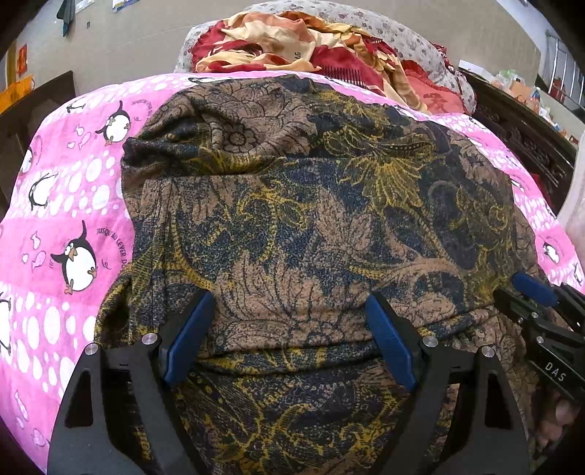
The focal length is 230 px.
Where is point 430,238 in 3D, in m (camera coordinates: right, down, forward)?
(0.097, 0.000, 0.133)

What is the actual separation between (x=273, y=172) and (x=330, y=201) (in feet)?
0.144

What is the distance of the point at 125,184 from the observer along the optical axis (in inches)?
4.84

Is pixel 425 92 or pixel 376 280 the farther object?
pixel 425 92

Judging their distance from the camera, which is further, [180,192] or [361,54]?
[361,54]

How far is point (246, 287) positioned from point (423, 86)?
95.5 cm

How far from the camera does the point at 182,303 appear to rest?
0.100m

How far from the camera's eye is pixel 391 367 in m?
0.073

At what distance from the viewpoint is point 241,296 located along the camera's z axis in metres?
0.109

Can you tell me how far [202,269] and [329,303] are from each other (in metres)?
0.069

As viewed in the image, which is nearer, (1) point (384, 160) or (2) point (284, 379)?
(2) point (284, 379)

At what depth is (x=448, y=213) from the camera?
0.471 feet

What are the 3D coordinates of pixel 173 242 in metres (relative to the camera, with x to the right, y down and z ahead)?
(-0.066, 0.003, 0.115)

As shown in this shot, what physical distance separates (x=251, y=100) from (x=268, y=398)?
0.683ft

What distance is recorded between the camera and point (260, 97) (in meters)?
0.168

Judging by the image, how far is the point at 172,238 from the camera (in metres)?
0.115

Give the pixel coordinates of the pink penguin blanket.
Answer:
(66, 205)

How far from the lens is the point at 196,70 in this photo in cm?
29.9
